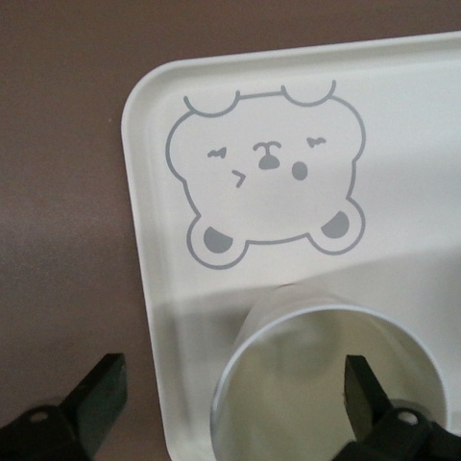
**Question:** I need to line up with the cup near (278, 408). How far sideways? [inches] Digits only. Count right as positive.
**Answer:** 0.8

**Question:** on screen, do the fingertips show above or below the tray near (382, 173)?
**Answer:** below

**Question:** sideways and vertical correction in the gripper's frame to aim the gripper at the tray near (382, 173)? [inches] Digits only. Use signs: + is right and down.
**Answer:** [3.0, -3.6]

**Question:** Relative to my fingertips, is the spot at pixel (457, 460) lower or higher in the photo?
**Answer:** lower

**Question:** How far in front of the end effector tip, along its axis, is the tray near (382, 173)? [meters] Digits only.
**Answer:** 0.040

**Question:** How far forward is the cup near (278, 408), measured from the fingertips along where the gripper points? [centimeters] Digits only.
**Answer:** 2.0

